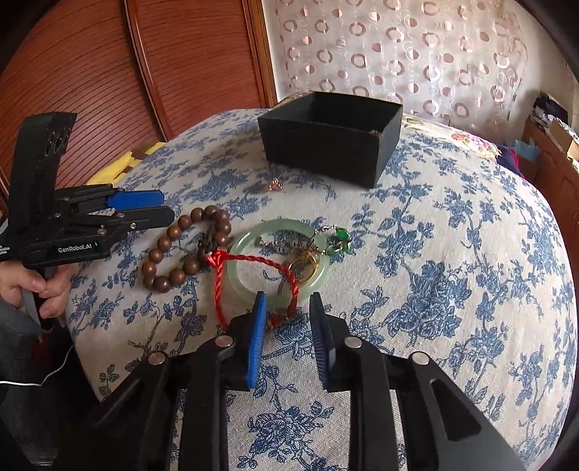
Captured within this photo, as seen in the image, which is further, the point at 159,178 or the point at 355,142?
the point at 159,178

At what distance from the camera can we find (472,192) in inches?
7.07

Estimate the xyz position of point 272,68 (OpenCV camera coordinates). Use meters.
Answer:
(-0.160, -1.813, 1.762)

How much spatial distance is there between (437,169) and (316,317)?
0.762ft

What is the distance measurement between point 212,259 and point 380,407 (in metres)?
0.14

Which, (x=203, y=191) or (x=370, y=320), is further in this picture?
(x=203, y=191)

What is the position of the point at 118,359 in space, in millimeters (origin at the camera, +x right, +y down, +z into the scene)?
(-130, 87, 115)

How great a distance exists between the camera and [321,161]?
0.20 metres

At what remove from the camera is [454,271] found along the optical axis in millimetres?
130

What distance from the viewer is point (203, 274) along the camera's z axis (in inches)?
6.27

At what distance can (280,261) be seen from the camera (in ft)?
0.52

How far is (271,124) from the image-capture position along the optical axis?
0.661 feet

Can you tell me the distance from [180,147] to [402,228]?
0.37 m

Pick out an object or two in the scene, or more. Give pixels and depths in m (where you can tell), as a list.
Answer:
- wooden wardrobe (109, 72)
- green pendant (342, 237): 0.158 m
- black open box (333, 134): 0.173 m
- small gold charm (273, 186): 0.209 m
- pale green jade bangle (279, 261)
- brown wooden bead bracelet (185, 250)

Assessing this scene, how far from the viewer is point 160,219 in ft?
0.54

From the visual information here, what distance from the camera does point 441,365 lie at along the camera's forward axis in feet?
0.31

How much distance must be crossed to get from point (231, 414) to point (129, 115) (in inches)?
38.84

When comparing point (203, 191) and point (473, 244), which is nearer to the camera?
point (473, 244)
